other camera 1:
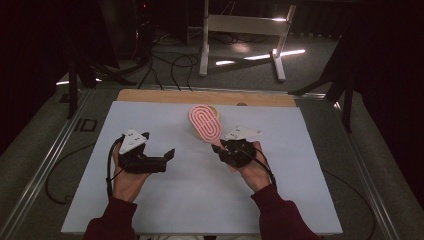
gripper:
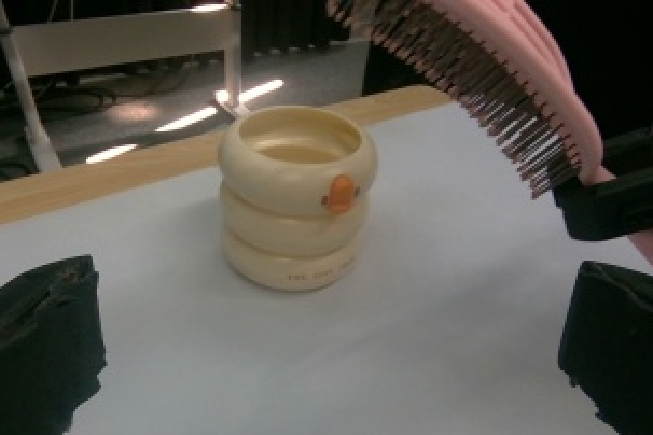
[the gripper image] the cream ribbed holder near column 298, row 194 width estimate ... 9.4 centimetres
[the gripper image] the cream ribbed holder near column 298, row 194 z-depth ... 26.9 centimetres
